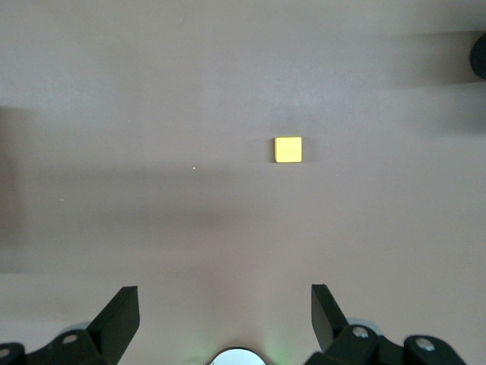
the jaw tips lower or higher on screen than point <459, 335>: higher
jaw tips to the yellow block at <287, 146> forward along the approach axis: 43 cm
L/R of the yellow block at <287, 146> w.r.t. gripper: right
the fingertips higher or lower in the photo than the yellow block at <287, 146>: lower
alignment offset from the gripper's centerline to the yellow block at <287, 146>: 10 cm right / 8 cm up
